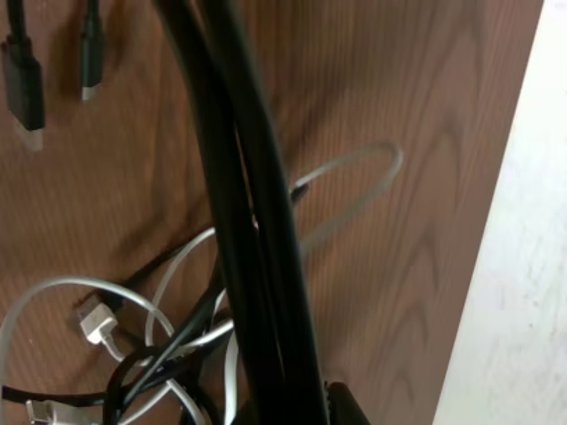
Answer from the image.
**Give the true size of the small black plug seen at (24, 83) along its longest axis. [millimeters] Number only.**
47

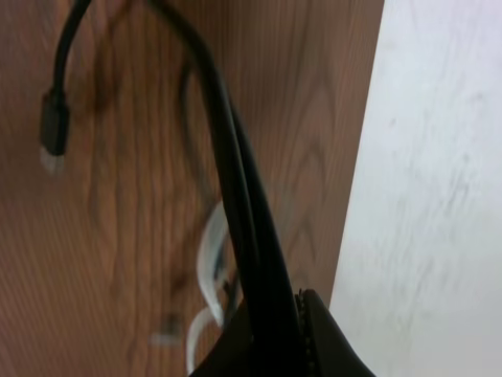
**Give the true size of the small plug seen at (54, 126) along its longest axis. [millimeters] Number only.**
55

